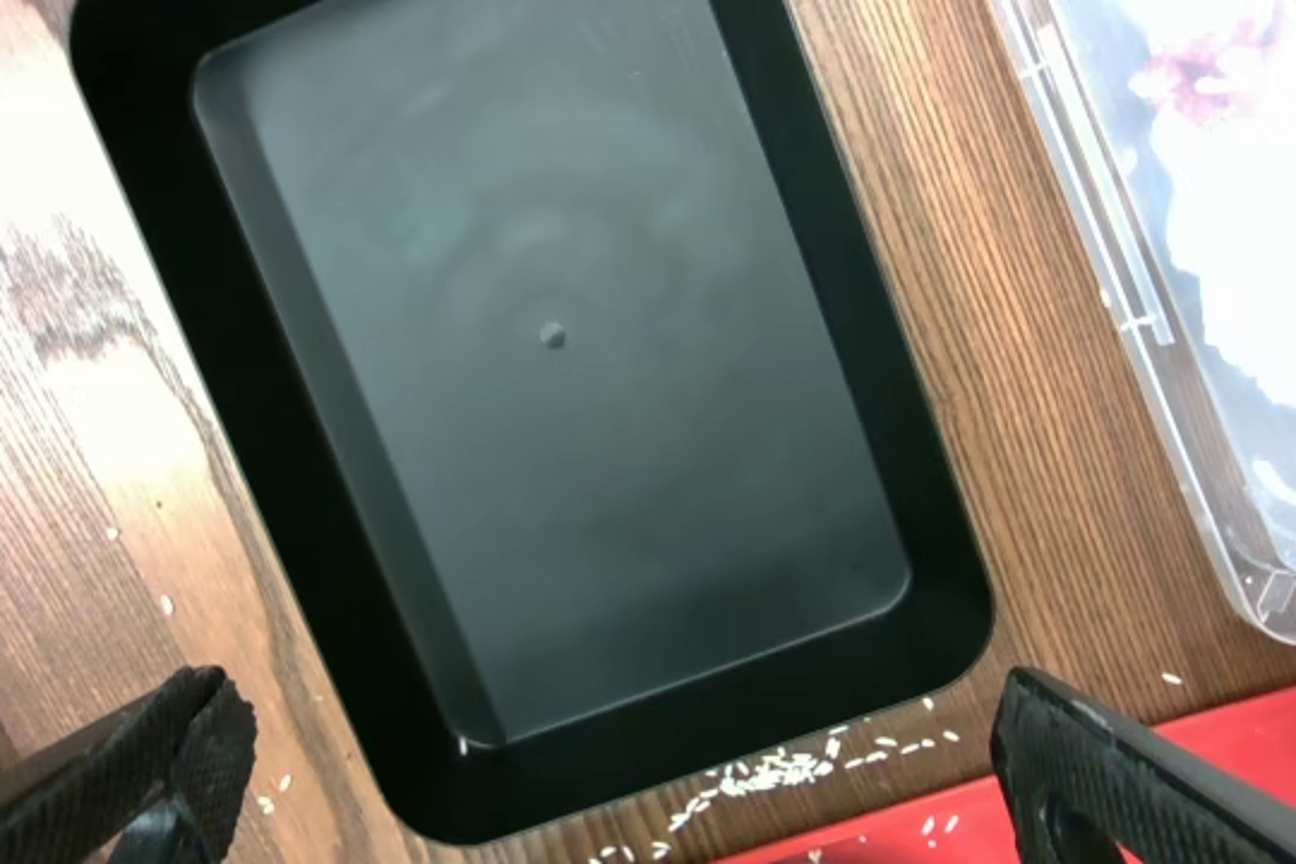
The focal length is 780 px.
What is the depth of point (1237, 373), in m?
0.23
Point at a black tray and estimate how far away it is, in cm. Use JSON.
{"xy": [517, 265], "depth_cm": 25.2}
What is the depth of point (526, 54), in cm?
24.5
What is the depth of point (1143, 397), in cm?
25.0
